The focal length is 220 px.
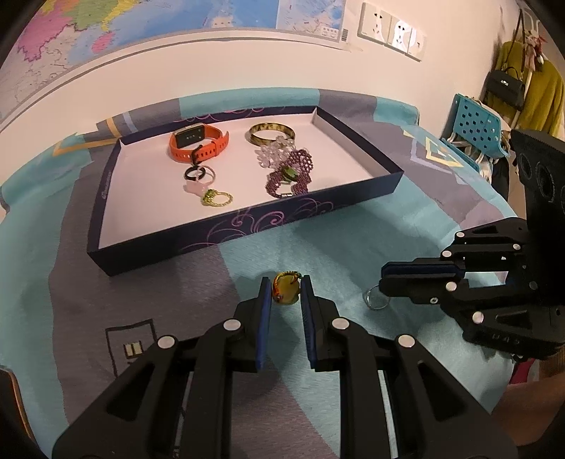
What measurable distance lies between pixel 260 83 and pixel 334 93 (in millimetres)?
156

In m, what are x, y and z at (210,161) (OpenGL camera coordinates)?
(-0.080, 0.073, -0.222)

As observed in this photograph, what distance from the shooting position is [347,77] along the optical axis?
0.363m

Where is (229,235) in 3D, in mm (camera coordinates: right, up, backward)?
(-40, -6, -156)

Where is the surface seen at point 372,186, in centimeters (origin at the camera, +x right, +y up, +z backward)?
(8.5, 4.0, -19.4)

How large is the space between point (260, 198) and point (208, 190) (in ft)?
0.159

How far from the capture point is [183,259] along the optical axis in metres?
0.146

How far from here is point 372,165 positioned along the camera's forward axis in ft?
0.797

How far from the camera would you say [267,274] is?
14.7 cm

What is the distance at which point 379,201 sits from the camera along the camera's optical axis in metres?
0.215

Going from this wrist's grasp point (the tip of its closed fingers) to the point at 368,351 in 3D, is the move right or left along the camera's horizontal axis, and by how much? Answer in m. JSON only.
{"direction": "right", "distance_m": 0.029}

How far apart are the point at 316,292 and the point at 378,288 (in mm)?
49

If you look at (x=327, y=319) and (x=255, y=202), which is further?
(x=255, y=202)

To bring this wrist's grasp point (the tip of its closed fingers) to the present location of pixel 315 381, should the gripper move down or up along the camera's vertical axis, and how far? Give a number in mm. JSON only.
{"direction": "down", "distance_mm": 55}

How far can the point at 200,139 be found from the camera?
249 mm

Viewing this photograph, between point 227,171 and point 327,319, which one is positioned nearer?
point 327,319

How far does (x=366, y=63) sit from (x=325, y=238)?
43.3 cm

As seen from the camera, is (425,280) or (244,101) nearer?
(425,280)

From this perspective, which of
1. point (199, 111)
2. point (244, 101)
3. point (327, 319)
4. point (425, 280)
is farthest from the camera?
point (244, 101)

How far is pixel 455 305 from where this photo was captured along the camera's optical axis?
0.290 ft

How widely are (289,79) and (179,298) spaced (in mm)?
382

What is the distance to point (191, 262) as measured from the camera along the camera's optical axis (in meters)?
0.145

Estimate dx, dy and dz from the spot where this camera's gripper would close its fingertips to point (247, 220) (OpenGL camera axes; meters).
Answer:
(-0.026, 0.040, -0.021)

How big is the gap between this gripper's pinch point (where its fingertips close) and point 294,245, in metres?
0.042

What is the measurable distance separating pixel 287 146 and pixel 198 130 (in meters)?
0.115

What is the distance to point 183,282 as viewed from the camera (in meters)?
0.134

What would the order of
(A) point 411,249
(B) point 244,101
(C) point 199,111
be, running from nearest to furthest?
(A) point 411,249
(C) point 199,111
(B) point 244,101
